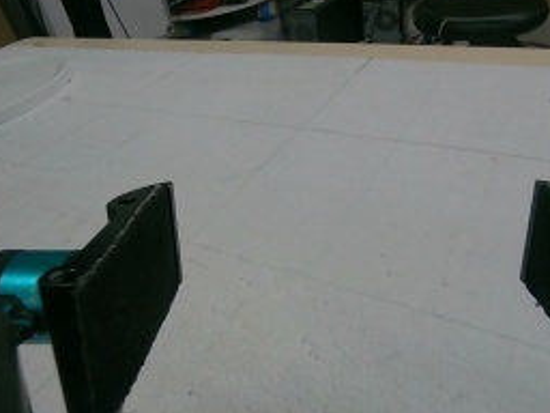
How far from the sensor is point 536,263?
0.094m

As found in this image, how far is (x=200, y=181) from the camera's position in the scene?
0.301 meters

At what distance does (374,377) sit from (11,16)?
207.1 centimetres

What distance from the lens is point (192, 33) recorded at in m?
2.915

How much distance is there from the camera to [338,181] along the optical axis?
27.1 cm

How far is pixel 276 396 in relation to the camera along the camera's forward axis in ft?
0.566

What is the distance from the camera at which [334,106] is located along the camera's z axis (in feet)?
1.141

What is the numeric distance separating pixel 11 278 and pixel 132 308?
0.019 meters

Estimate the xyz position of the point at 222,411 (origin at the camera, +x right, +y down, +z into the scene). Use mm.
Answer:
(-19, 74, 173)

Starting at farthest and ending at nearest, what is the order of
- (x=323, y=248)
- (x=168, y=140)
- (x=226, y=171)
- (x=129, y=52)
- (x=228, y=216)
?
(x=129, y=52) → (x=168, y=140) → (x=226, y=171) → (x=228, y=216) → (x=323, y=248)

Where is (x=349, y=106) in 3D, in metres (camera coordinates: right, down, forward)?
(0.056, -0.074, 0.343)

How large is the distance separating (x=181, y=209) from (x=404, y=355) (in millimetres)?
158

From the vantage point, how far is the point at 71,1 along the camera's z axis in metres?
1.436

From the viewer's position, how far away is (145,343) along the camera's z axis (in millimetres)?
86

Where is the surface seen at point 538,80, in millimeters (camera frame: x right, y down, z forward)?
(188, -90, 319)

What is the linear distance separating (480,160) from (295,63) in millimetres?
226

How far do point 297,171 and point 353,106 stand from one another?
0.283 feet

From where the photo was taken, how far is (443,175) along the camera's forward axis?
25.5 centimetres

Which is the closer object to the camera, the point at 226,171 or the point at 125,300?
the point at 125,300

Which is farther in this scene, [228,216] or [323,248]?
[228,216]

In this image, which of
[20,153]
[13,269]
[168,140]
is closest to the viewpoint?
[13,269]

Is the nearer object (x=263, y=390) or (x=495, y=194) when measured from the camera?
(x=263, y=390)

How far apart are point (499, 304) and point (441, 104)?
17.7 centimetres
